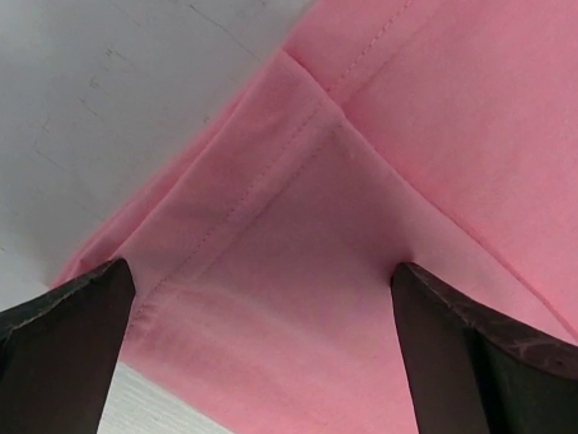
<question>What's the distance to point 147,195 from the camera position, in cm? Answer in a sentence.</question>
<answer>Point 147,195 lies at roughly 14.2 cm from the camera.</answer>
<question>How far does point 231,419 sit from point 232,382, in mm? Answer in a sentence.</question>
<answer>The estimated distance from point 231,419 to point 232,382 is 18 mm.</answer>
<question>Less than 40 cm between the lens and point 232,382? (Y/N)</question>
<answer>Y.</answer>
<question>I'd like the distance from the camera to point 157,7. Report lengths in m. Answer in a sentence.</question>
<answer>From the lens, point 157,7 is about 0.119 m away.</answer>
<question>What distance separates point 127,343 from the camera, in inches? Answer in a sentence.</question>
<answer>Looking through the camera, point 127,343 is about 6.5 in away.</answer>
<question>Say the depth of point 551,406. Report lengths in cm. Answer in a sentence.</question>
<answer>Point 551,406 lies at roughly 6.4 cm from the camera.</answer>
